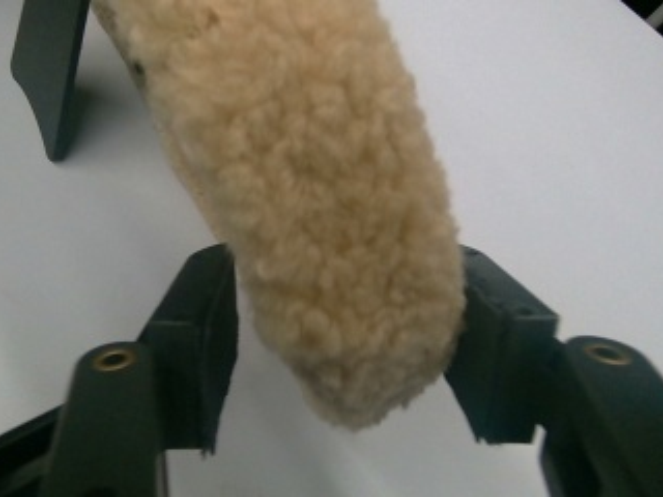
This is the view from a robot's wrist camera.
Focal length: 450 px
Judging by depth only, is the surface at (655, 50) nearer to the viewer than the surface at (218, 332)? no
Depth to the surface at (572, 396), please. Report lengths in metres. Round it. 0.07
Depth comparison between the surface at (402, 38) and the surface at (326, 129): which is farther? surface at (402, 38)
How much distance separates the camera from the surface at (7, 42), in metres? Round it. 0.18
How far is the surface at (301, 427) from me, looking through this camera, in metres? Round it. 0.15
how far away is the surface at (326, 129) from the surface at (572, 396)
Report lengths in metres. Round it. 0.05
